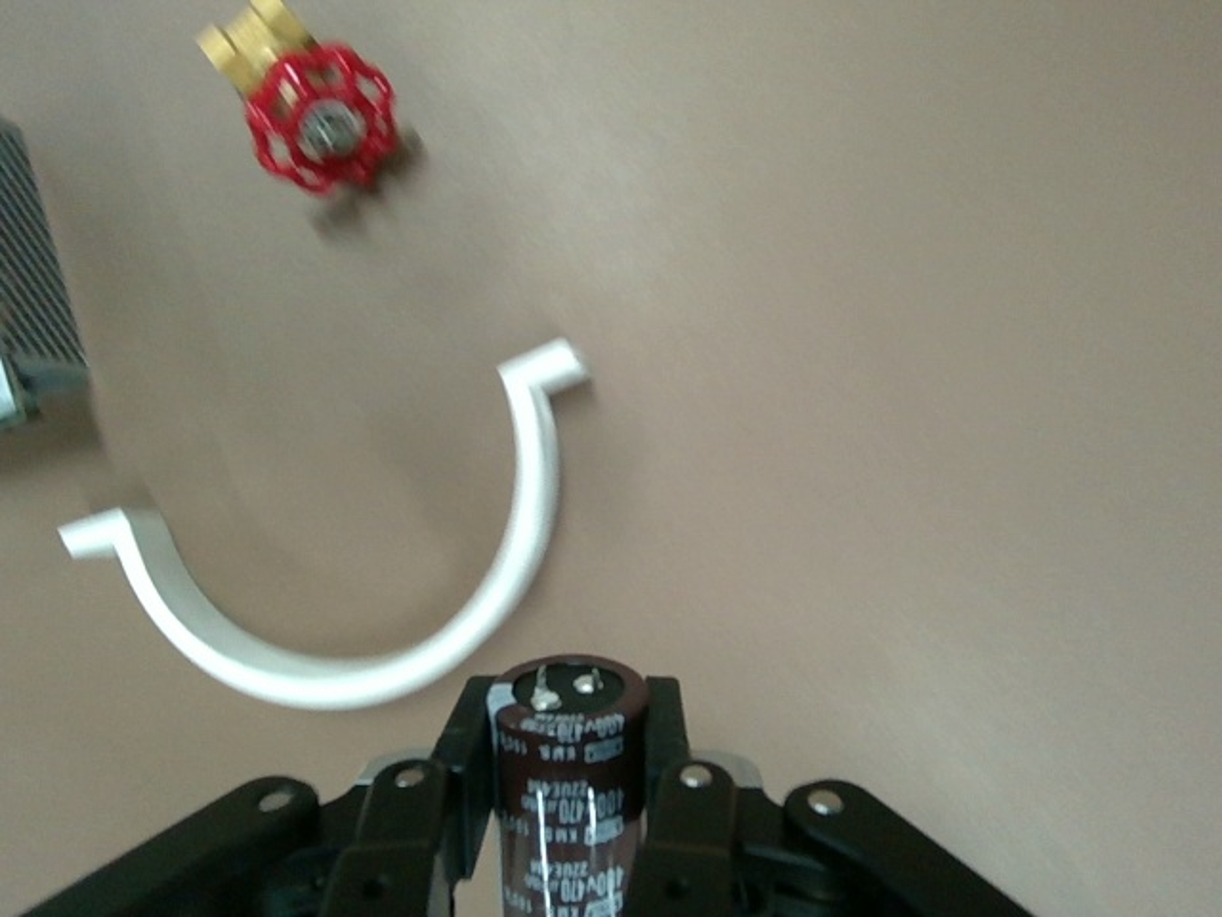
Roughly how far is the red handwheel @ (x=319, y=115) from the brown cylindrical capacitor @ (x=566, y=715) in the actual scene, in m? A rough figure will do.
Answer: 0.21 m
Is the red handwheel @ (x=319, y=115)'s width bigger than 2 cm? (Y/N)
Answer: Y
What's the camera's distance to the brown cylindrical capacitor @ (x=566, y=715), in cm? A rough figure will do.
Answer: 13 cm
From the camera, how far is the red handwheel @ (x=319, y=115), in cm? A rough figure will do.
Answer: 24 cm
